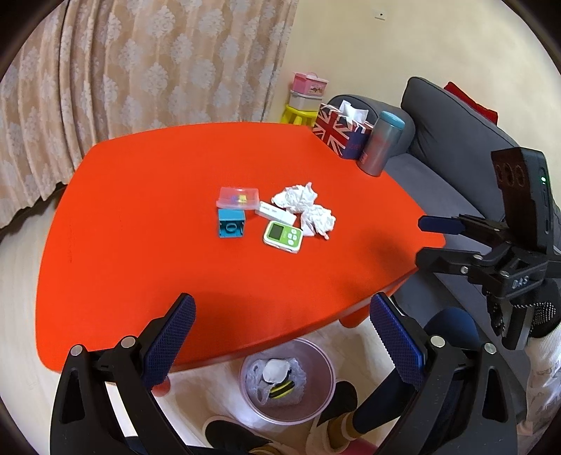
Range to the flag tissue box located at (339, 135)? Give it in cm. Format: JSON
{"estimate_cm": 48.4}
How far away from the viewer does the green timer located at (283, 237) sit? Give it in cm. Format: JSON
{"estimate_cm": 27.5}
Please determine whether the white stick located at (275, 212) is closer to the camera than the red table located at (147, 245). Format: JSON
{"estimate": false}
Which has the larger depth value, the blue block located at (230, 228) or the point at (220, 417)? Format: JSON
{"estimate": "point at (220, 417)"}
